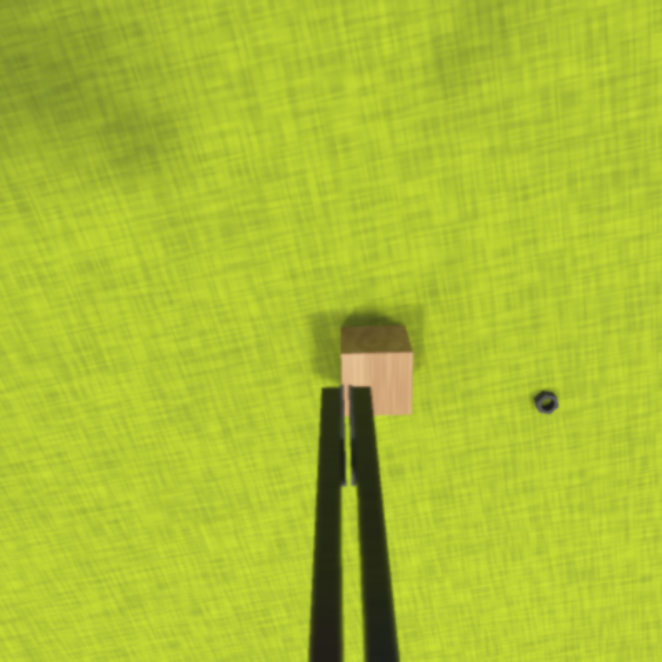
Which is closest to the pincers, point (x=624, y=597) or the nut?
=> the nut
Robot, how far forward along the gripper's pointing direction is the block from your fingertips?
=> 10.6 centimeters
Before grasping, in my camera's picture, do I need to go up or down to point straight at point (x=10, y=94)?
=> up
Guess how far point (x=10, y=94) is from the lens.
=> 22.8 centimeters
